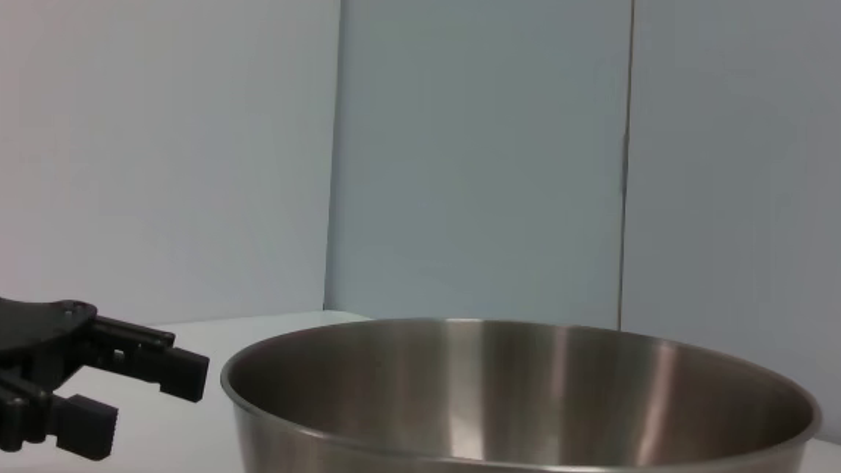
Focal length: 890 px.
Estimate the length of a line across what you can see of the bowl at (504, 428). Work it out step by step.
Real size ~ 19.2 cm
Edge pixels: (238, 428), (818, 428)
Size in pixels = 818 - 238 = 580 px
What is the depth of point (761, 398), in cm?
35.5
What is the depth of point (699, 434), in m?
0.377
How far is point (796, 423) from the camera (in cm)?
32.2
